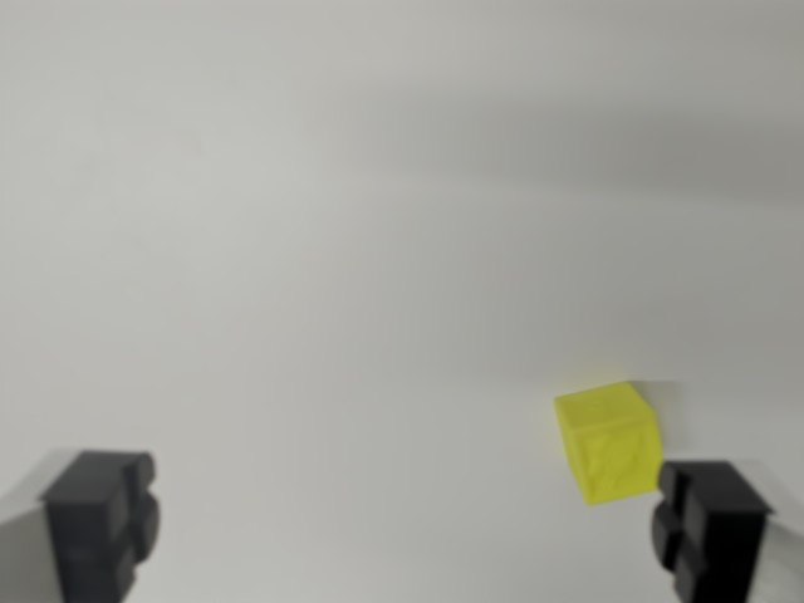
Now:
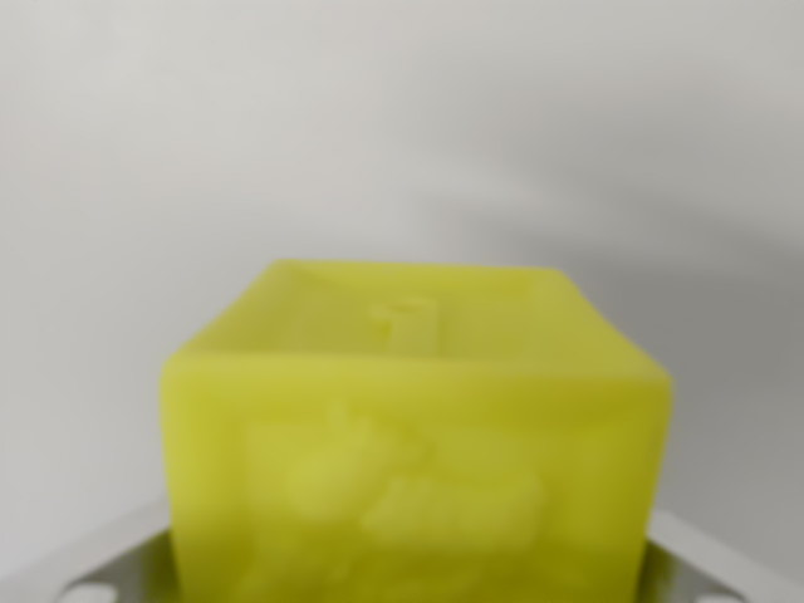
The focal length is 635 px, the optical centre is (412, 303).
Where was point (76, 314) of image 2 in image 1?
[431, 498]
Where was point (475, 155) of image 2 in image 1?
[619, 365]
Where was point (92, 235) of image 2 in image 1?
[433, 457]
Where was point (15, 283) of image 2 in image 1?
[398, 491]
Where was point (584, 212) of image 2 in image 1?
[685, 376]
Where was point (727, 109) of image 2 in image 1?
[745, 307]
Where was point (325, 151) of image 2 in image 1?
[541, 385]
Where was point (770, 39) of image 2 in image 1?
[757, 270]
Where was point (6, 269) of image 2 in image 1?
[393, 485]
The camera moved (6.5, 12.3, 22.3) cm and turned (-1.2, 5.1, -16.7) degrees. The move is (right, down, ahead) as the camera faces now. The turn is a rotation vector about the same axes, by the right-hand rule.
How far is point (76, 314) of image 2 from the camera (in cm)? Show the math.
Same point in image 1: (431, 498)
Lens distortion: small
With the camera's turn undone = (431, 498) rotated by (1.2, -5.1, 16.7) degrees = (320, 474)
Parallax in x = 320 − 76 = 244 px
Pixels from centre = 320 − 412 = -92 px
Depth = (focal length × move right − pixels from centre × move ahead) ÷ parallax = (635 × 6.5 − (-92) × 22.3) ÷ 244 = (4127.5 − (-2051.6)) ÷ 244 = 6179.1 ÷ 244 = 25.3 cm
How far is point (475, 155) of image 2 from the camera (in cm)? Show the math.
Same point in image 1: (619, 365)
Lens distortion: small
With the camera's turn undone = (619, 365) rotated by (1.2, -5.1, 16.7) degrees = (535, 398)
Parallax in y = 398 − 155 = 243 px
Pixels from centre = 398 − 303 = 95 px
Depth = (focal length × move down − pixels from centre × move ahead) ÷ parallax = (635 × 12.3 − 95 × 22.3) ÷ 243 = (7810.5 − 2118.5) ÷ 243 = 5692 ÷ 243 = 23.4 cm
